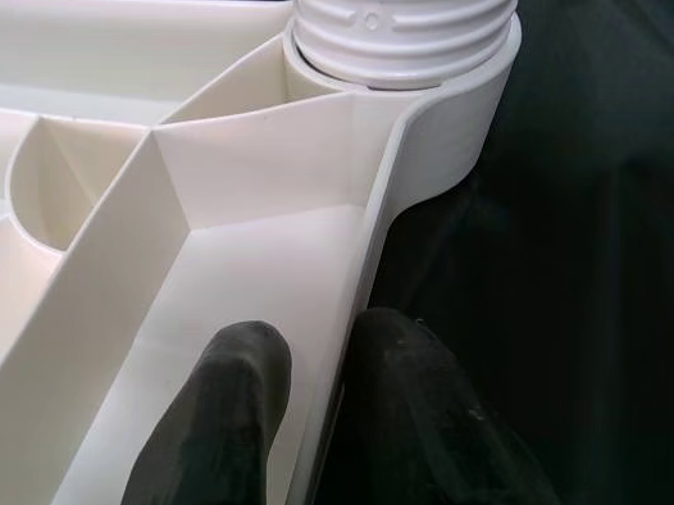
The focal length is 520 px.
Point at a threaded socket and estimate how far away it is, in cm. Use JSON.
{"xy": [405, 30], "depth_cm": 10.7}
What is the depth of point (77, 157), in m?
0.14
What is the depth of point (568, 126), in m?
0.15
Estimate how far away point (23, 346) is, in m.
0.10
